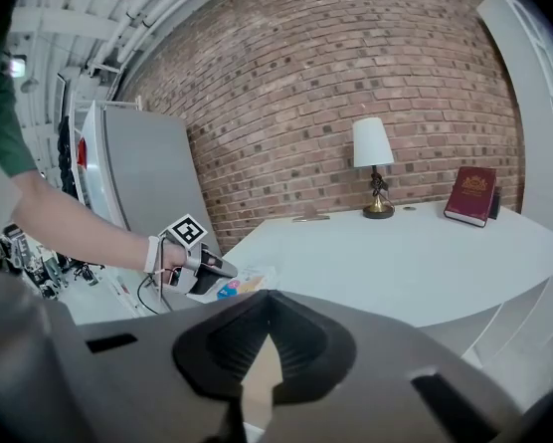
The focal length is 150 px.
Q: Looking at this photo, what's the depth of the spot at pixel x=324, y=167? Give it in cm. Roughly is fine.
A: Its depth is about 69cm.
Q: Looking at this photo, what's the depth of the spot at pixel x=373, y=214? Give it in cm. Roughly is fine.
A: Its depth is about 55cm.
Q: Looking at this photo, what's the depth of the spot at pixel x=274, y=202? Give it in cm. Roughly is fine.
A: Its depth is about 83cm.
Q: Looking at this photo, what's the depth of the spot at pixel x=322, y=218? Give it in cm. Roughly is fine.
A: Its depth is about 68cm.
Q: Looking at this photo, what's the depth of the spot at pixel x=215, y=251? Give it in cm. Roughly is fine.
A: Its depth is about 96cm.
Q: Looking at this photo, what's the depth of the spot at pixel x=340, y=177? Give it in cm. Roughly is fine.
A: Its depth is about 68cm.
